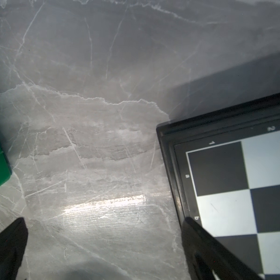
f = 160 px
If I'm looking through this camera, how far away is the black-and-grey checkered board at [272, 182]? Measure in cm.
13.6 cm, roughly.
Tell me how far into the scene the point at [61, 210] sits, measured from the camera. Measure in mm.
190 mm or so.
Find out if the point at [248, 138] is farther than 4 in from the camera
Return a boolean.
true
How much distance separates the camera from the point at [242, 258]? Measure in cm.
Somewhere near 15.1 cm.
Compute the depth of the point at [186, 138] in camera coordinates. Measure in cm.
The point at [186, 138] sits about 12.8 cm away.
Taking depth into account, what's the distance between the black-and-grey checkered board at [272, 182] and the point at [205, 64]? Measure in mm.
Estimated: 97 mm.
